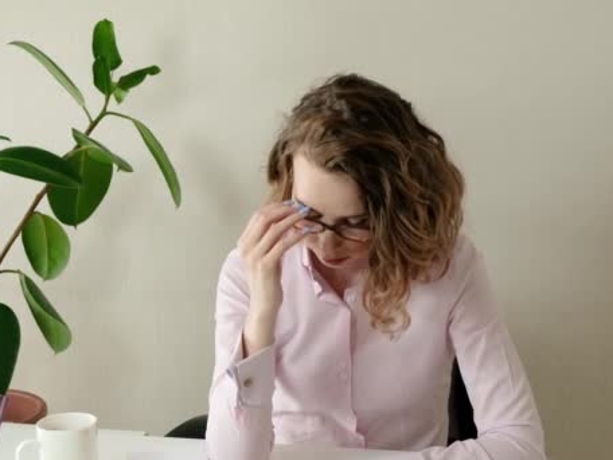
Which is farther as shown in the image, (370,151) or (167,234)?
(167,234)

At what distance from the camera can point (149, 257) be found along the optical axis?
197 cm

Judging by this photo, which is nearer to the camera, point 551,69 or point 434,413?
point 434,413

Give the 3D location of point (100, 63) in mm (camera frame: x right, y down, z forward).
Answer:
(-441, -355, 1688)

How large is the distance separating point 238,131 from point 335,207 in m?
0.74

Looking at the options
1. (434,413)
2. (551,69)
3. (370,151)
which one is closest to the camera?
(370,151)

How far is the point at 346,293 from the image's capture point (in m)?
1.36

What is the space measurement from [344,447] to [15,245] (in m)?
1.12

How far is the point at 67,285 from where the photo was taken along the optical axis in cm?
202

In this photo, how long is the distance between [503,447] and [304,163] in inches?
20.5

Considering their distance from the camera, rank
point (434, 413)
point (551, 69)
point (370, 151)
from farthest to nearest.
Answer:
point (551, 69) → point (434, 413) → point (370, 151)

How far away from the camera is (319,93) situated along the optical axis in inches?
49.9

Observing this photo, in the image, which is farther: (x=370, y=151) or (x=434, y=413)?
(x=434, y=413)

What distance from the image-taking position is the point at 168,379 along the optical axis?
6.63 ft

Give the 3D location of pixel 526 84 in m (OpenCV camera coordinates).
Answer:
(0.48, -0.32, 1.73)

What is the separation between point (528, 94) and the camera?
174 centimetres

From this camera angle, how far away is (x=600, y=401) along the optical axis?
72.3 inches

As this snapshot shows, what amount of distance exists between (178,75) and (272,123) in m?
0.25

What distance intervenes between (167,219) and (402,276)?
84cm

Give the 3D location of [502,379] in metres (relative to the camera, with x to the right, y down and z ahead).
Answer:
(0.32, 0.24, 1.27)

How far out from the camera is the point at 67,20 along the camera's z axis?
1.91m

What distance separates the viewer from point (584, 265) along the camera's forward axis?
1784 millimetres

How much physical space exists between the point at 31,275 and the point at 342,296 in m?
1.02
